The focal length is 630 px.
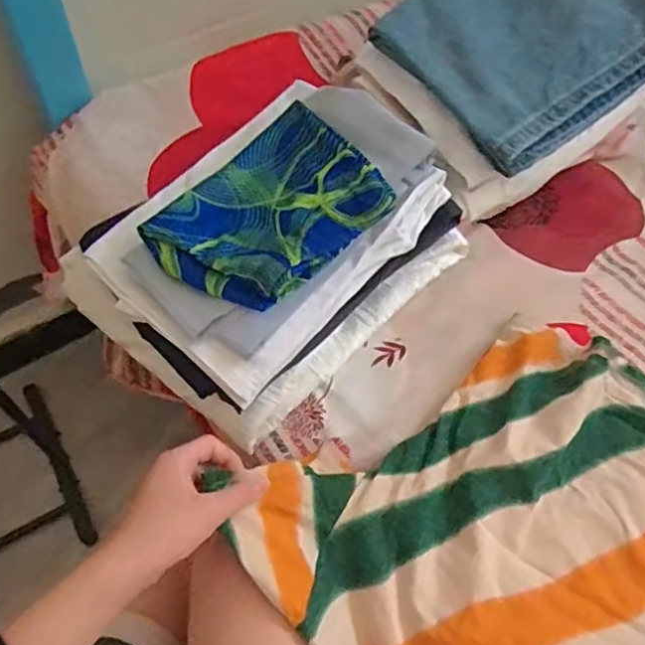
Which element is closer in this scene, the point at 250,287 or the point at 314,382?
the point at 250,287

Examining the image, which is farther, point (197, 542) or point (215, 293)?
point (215, 293)

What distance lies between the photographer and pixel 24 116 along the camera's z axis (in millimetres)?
1202

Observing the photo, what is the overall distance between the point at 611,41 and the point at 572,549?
55.3 centimetres

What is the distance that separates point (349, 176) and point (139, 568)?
406 millimetres

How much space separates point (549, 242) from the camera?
31.57 inches

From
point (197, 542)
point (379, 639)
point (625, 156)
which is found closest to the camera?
point (197, 542)

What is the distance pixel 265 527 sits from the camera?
21.00 inches

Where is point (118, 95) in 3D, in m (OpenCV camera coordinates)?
(-0.264, -0.294, 0.813)

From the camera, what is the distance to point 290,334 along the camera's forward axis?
2.032 feet

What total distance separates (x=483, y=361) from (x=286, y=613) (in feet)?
1.098

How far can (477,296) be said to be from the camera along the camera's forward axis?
0.754m

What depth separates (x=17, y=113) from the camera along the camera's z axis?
1.182 metres

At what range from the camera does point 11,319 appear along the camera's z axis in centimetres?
120.8

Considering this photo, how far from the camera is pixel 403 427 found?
26.14 inches

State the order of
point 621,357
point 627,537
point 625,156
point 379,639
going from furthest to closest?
point 625,156, point 621,357, point 627,537, point 379,639

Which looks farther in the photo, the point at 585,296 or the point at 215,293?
the point at 585,296

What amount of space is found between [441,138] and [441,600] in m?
0.484

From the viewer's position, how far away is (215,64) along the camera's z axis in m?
0.892

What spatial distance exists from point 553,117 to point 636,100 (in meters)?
0.182

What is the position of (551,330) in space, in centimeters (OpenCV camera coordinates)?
(25.8, 0.9, 71.7)

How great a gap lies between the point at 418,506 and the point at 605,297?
14.28 inches

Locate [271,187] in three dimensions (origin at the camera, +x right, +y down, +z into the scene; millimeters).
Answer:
(-53, -141, 656)
